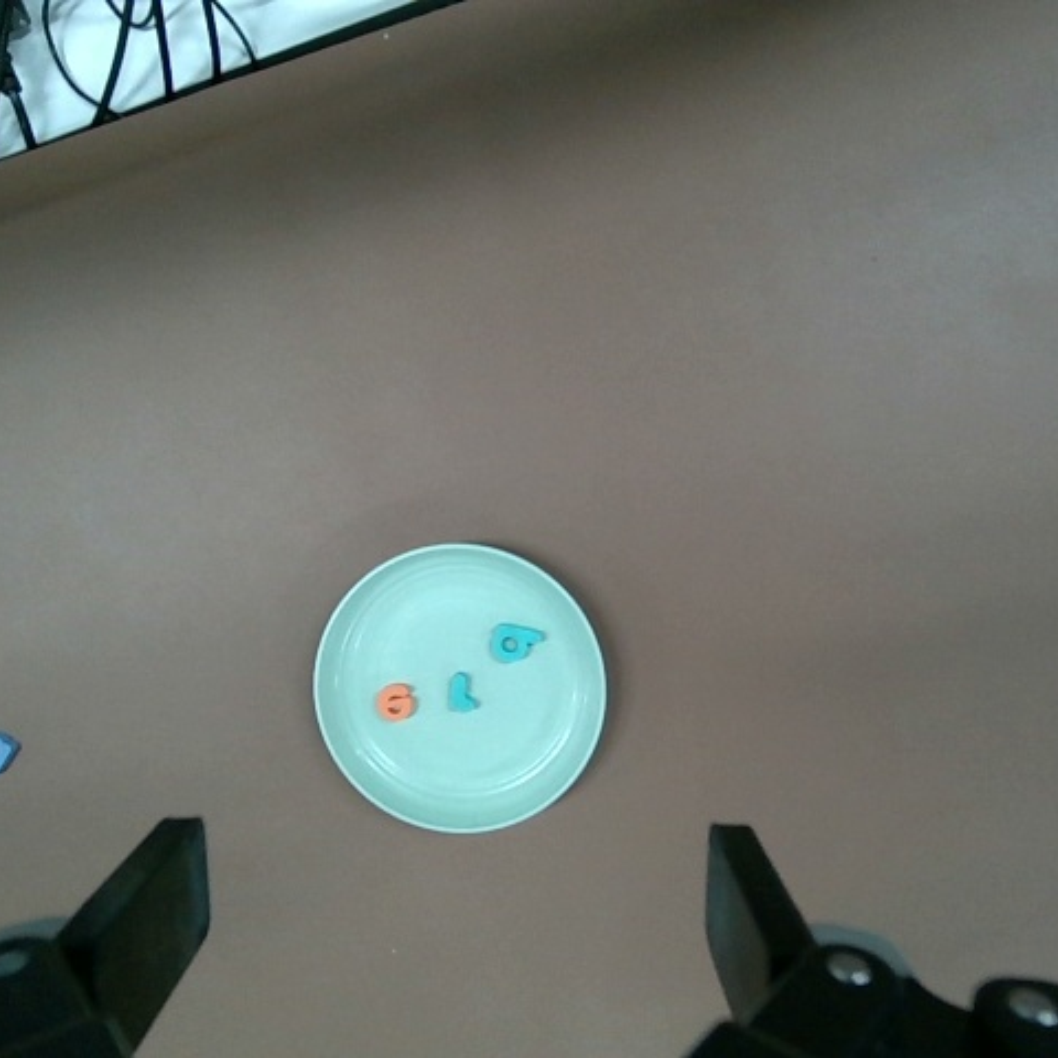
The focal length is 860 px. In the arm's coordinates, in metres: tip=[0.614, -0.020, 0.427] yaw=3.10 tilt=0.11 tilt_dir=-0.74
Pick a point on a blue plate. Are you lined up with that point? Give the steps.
Blue plate: pixel (459, 666)
Spot straight below the gripper: (553, 594)
Offset right in the picture ≈ -0.067 m
Offset up in the picture ≈ -0.052 m
Picture right, in the arm's axes = (cos(yaw), sin(yaw)) = (cos(3.10), sin(3.10)) = (-0.999, 0.042)
Picture up, in the arm's axes = (-sin(yaw), cos(yaw)) = (-0.042, -0.999)
Move = offset right × picture right + offset up × picture up = -0.067 × (-0.999, 0.042) + (-0.052) × (-0.042, -0.999) = (0.069, 0.049) m
Goal = tip + move = (0.614, -0.020) + (0.069, 0.049) = (0.683, 0.029) m
Length of the move = √(0.069² + 0.049²) = 0.085 m
Lined up (within 0.02 m)? 0.085 ≥ 0.02, so no
